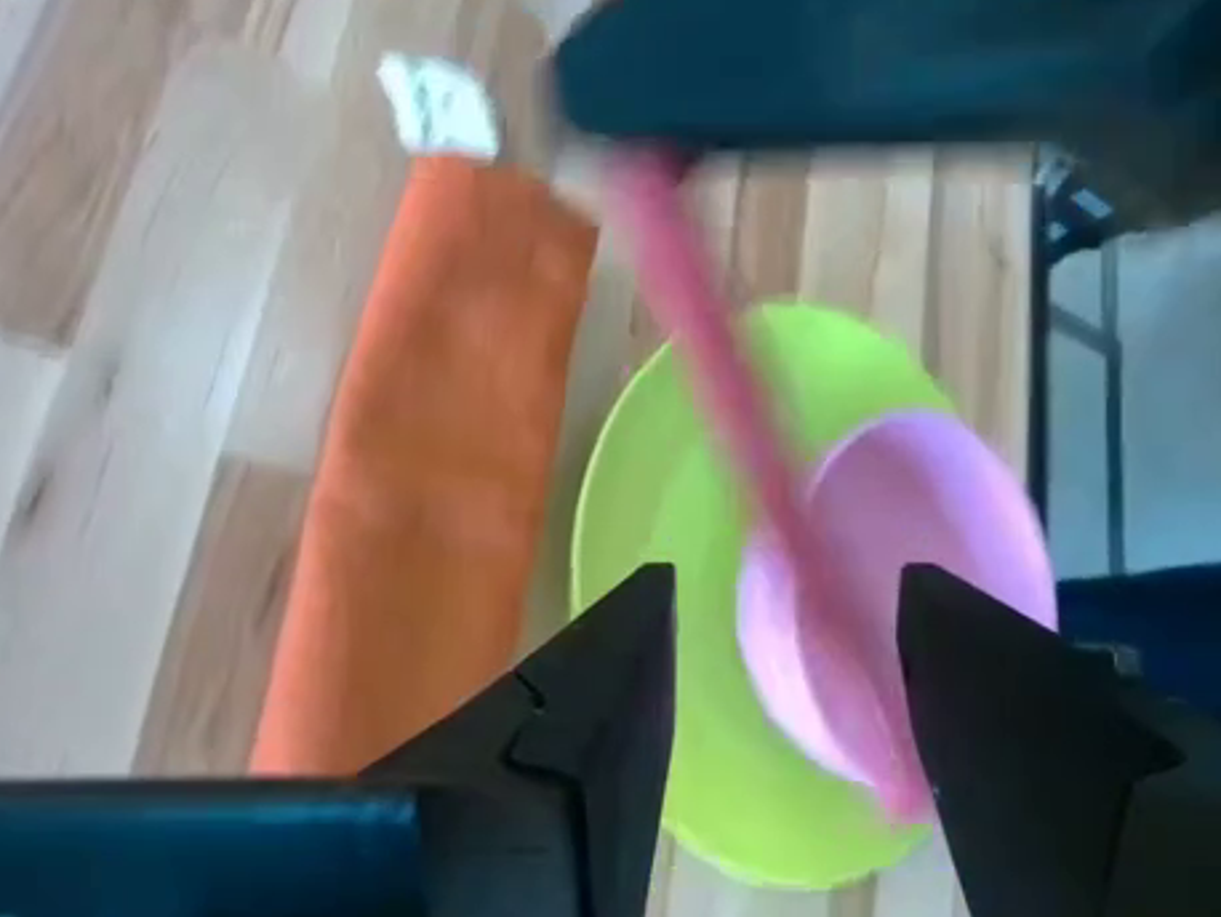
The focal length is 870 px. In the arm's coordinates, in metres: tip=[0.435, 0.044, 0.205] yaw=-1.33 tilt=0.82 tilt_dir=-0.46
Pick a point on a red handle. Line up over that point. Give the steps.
Red handle: at (726, 371)
Spot straight below the gripper: (394, 648)
Offset right in the image ~ -0.011 m (measured in the arm's xy plane; from this camera angle, the point appears right of the landing spot)
Offset up in the image ~ 0.030 m
Image right, in the arm's axes = (cos(yaw), sin(yaw)) = (cos(-1.33), sin(-1.33)) = (0.238, -0.971)
Image up, in the arm's axes = (-sin(yaw), cos(yaw)) = (0.971, 0.238)
Move = offset right * image right + offset up * image up = -0.011 * (0.238, -0.971) + 0.030 * (0.971, 0.238) = (0.027, 0.018) m
New position = tip + move = (0.435, 0.044) + (0.027, 0.018) = (0.462, 0.062) m
Distance to move = sqrt(0.027**2 + 0.018**2) = 0.032 m
Lined up already (within 0.02 m)? 0.032 >= 0.02, so no
